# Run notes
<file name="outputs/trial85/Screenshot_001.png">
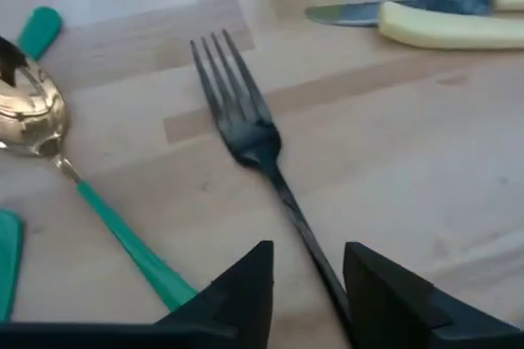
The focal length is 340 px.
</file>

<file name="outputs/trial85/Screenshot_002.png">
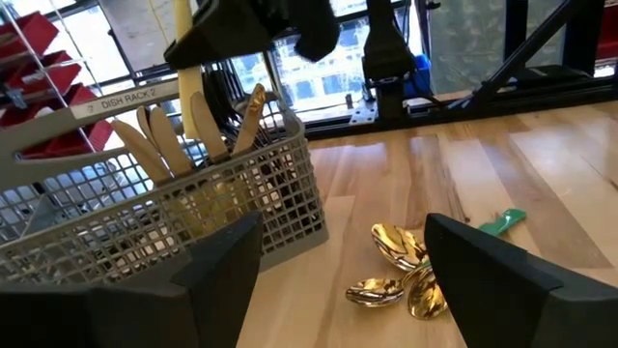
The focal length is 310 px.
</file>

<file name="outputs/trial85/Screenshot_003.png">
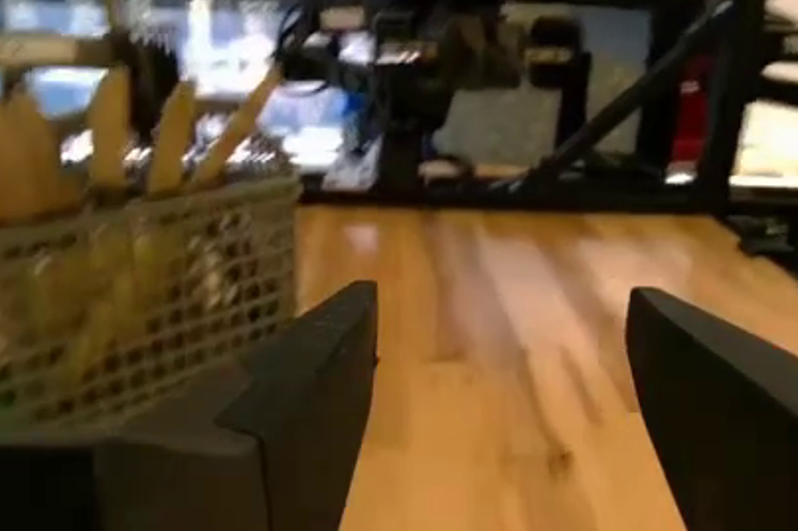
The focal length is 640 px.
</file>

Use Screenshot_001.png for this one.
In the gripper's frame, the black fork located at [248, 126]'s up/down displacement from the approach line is 29 mm up.
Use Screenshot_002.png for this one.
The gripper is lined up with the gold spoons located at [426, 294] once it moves 85 mm to the right and 124 mm down.
